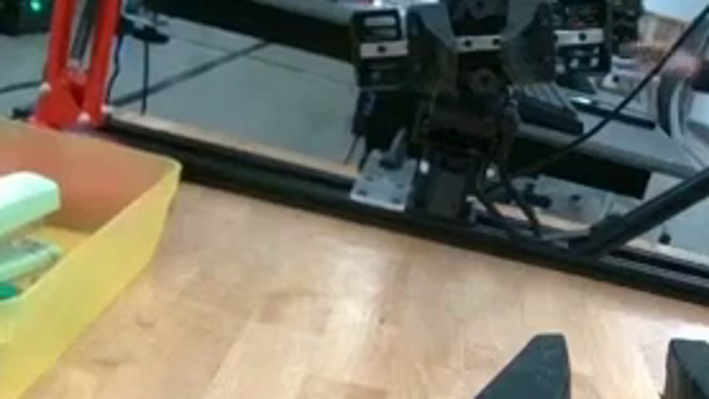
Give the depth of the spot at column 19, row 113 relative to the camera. 707mm
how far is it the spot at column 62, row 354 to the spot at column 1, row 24 4872mm
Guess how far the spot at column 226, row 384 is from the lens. 476mm
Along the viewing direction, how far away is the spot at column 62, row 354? 476mm
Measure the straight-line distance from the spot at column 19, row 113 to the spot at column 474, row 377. 415mm
